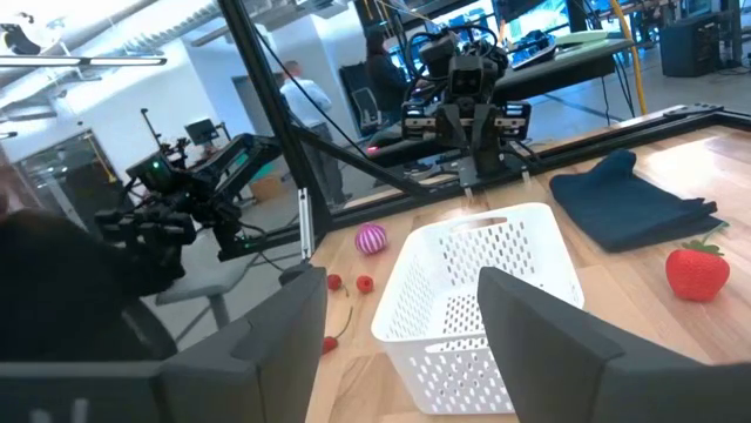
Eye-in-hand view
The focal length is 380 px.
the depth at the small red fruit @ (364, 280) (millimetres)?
521 mm
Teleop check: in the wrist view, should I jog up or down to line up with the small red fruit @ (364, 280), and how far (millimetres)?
Down by 212 mm
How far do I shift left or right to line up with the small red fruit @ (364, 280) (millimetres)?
Left by 22 mm
